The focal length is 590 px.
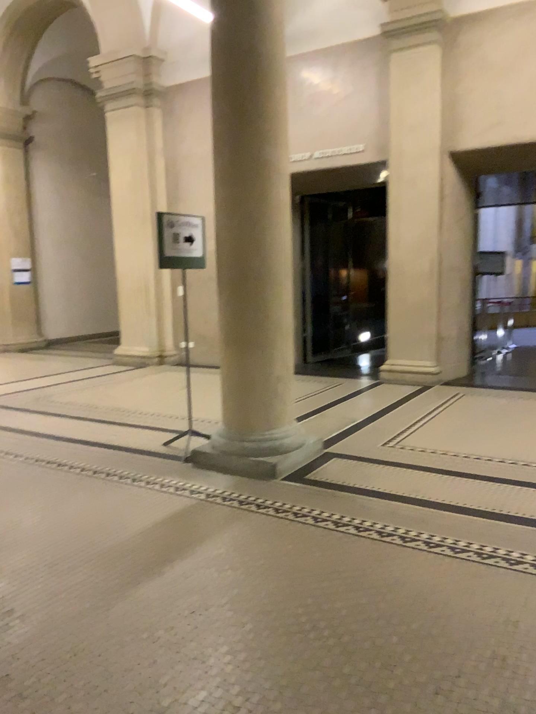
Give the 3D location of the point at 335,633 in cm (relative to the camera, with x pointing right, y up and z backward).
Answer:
(25, -105, -219)

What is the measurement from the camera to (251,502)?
3.48 meters

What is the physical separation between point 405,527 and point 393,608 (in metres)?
0.77

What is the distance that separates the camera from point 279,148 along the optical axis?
12.9ft

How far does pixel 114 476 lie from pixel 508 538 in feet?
7.98

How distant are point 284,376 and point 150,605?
2.00m

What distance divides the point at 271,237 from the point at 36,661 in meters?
2.77

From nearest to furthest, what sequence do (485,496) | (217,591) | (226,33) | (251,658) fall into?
(251,658), (217,591), (485,496), (226,33)

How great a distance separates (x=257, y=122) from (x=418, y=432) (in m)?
2.64

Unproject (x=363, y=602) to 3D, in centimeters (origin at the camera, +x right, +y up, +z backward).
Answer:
(39, -102, -239)

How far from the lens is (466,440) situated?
4500 millimetres

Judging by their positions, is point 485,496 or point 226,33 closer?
point 485,496

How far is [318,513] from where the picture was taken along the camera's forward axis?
329cm

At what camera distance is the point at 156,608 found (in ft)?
7.84

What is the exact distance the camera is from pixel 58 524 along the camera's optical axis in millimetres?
3209

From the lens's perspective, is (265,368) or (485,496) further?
(265,368)

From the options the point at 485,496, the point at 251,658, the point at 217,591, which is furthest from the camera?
the point at 485,496

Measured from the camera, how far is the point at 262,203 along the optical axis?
12.9 feet

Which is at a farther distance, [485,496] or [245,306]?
[245,306]

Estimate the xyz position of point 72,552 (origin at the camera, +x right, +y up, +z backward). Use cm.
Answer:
(-94, -98, -288)

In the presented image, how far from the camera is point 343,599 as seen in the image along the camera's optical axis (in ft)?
7.91

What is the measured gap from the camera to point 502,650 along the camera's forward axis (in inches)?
82.3

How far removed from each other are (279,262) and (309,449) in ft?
4.45
